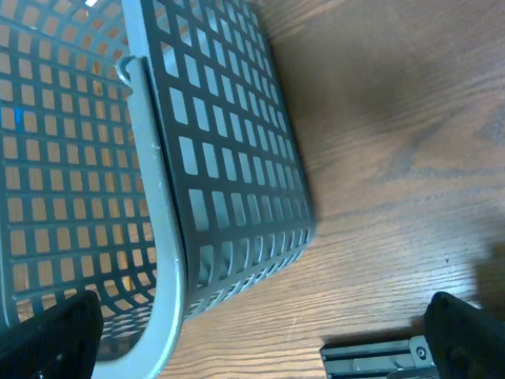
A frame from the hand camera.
Q1. How far forward until the jaws are level with the basket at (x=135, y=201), in inches? Answer in JSON.
A1. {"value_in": 12.2}

Q2. If the gripper were to line up with the basket, would it shift left or right? Answer in JSON.
A2. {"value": "left"}

